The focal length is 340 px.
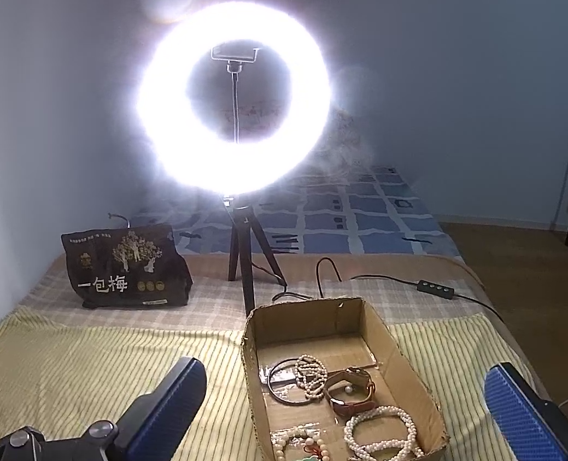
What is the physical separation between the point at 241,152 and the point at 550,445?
49.5cm

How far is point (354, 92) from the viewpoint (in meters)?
1.623

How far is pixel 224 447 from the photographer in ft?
1.020

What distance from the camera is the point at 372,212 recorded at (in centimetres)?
103.1

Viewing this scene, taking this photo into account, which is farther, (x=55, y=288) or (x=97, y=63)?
(x=97, y=63)

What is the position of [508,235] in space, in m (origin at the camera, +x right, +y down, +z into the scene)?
(1.282, 0.003, 1.636)

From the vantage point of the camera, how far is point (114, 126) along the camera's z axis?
960mm

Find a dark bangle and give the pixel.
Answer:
[284,382]

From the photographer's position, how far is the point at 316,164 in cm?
127.0

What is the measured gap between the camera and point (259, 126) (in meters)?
0.480

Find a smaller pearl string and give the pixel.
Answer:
(311, 374)

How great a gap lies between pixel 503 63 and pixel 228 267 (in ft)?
5.846

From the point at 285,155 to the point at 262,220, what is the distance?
50.1cm

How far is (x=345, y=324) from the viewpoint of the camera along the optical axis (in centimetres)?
47.3

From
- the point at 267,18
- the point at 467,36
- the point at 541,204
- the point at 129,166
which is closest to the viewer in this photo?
the point at 267,18

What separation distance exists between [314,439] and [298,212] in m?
0.791

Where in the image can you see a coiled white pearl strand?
(382, 437)

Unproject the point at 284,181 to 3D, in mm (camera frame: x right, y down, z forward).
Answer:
(0, -191, 1312)

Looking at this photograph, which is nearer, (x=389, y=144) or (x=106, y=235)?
(x=106, y=235)

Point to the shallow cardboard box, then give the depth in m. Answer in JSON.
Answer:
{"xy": [341, 390], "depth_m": 0.376}

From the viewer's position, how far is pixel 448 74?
58.91 inches

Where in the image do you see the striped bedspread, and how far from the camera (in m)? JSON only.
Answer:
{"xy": [122, 374], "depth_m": 0.415}
